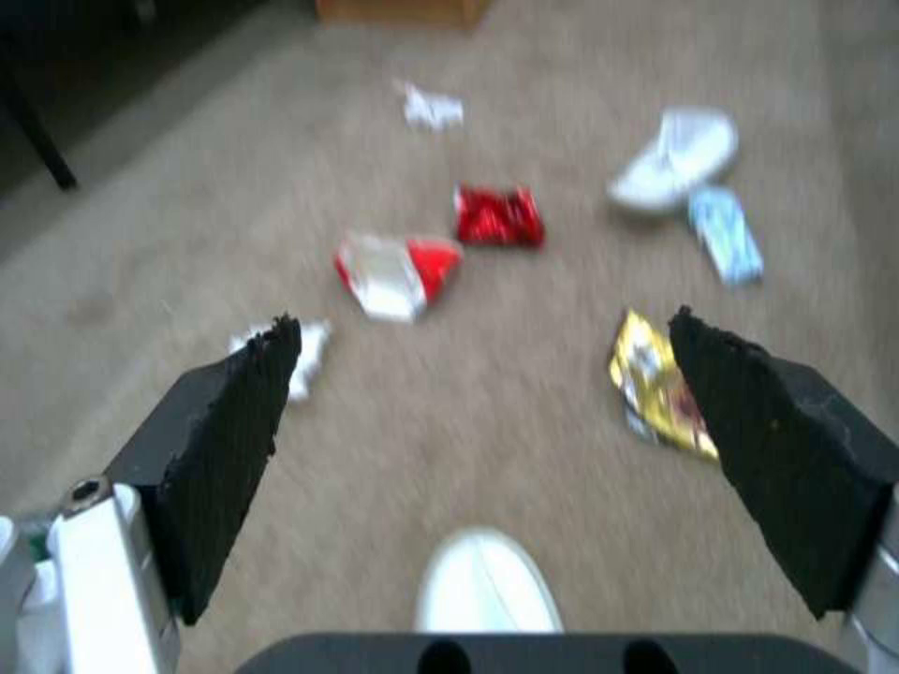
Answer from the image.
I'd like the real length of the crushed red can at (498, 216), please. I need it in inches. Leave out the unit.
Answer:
4.2
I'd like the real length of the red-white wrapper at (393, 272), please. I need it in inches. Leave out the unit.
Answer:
5.1
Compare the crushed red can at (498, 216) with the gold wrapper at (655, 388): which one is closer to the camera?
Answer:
gold wrapper
